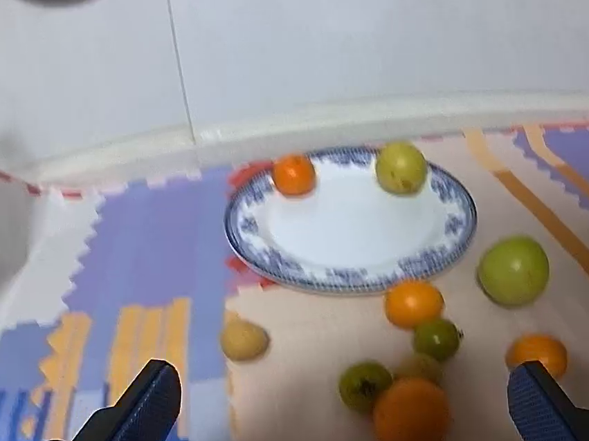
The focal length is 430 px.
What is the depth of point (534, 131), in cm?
49.5
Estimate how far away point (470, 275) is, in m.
0.31
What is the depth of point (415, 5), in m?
0.40
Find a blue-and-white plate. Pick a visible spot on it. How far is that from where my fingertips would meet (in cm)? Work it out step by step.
Where the fingertips would meet: at (343, 356), depth ≈ 13.1 cm
Blue-and-white plate: at (350, 236), depth ≈ 35.3 cm
Ahead = object depth − fingertip depth = 35.3 − 13.1 = 22.2 cm
Right of the fingertips ≈ 0.6 cm
Down from the fingertips ≈ -4.3 cm
Total distance = √(ahead² + right² + down²) = √(22.2² + 0.6² + (-4.3)²) = 22.6 cm
